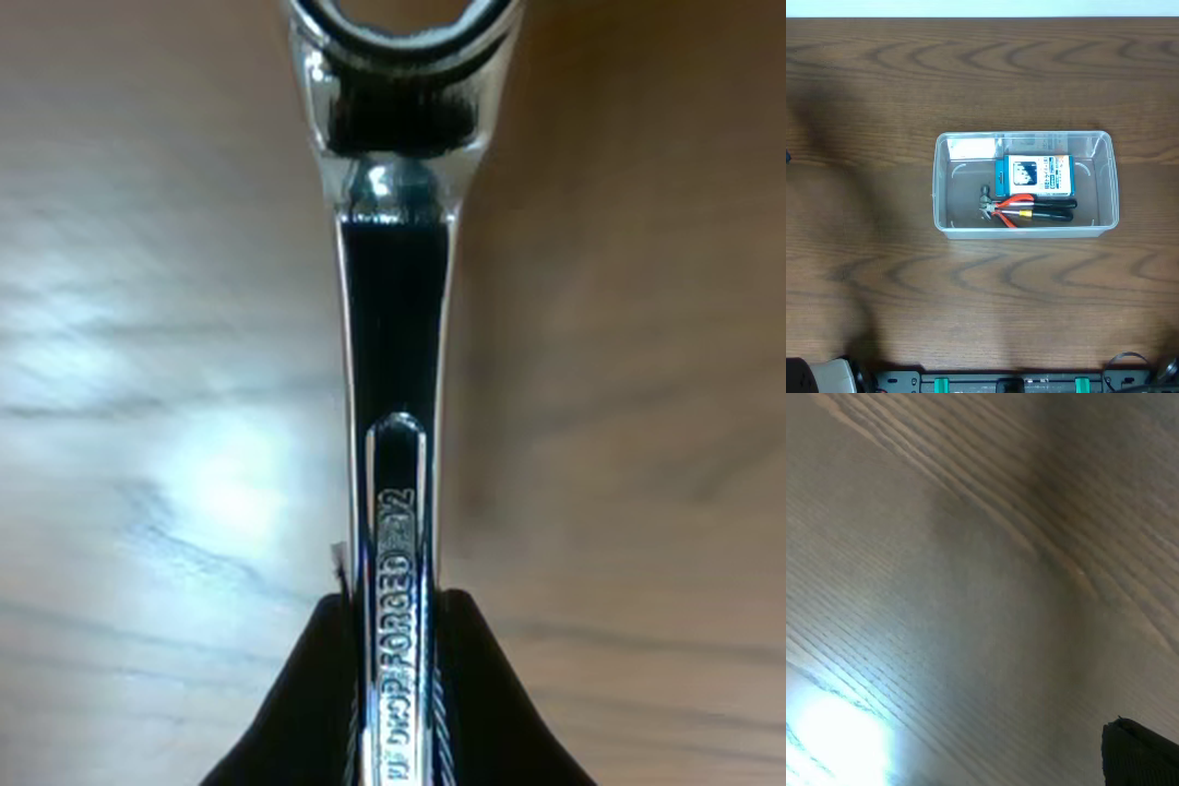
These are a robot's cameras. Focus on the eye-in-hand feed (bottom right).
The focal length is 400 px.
Prompt: Tell me the distance between the camera and pixel (x=1006, y=485). I need it in cm.
Response: 33.3

Prompt: pixel (x=1130, y=427) further than 44 cm from cam
Answer yes or no.
Response: No.

Prompt: Checking: how far is pixel (x=906, y=634) from my camera right now in cm?
Response: 32.2

Prompt: What's the distance to pixel (x=1130, y=613) from the camera position in cm?
Response: 35.0

Prompt: Say the depth of pixel (x=1132, y=492). I need it in cm.
Response: 34.9

Prompt: Depth of pixel (x=854, y=440) from the viewer in cm?
Response: 31.4

